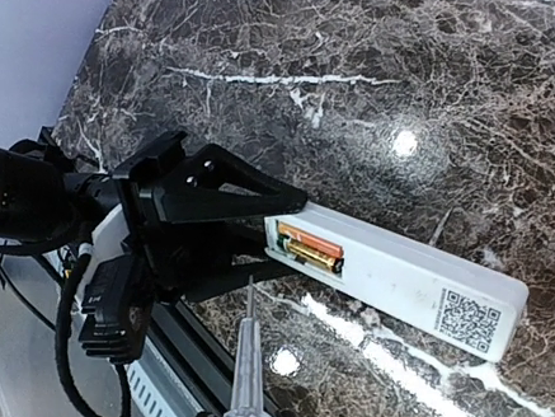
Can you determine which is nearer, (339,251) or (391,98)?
(339,251)

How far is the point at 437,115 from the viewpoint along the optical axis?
0.26m

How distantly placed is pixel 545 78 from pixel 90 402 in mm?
539

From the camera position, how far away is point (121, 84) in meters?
0.52

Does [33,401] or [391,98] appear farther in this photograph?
[33,401]

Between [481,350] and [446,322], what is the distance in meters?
0.02

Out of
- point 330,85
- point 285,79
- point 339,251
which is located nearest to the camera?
point 339,251

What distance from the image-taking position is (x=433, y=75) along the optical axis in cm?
26.9

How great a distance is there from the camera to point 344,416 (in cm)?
26.6

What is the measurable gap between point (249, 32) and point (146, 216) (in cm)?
23.3

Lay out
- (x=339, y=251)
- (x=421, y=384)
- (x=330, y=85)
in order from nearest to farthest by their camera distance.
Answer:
(x=339, y=251), (x=421, y=384), (x=330, y=85)

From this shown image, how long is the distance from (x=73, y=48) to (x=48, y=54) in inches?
1.69

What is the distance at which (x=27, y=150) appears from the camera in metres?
0.32

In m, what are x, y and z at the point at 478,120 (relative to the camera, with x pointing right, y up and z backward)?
(0.125, 0.054, -0.247)

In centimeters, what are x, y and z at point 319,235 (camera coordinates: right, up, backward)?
(2.1, -1.4, -22.1)

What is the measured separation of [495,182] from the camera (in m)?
0.23

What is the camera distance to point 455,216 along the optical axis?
0.813ft

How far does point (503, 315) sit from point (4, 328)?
2.576ft

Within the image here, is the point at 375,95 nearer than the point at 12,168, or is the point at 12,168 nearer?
the point at 12,168

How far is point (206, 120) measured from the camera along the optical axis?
1.315ft

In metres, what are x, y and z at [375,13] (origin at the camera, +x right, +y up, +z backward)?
(0.076, 0.148, -0.304)

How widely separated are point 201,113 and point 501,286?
319mm

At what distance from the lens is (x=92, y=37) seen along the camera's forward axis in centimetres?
65.5
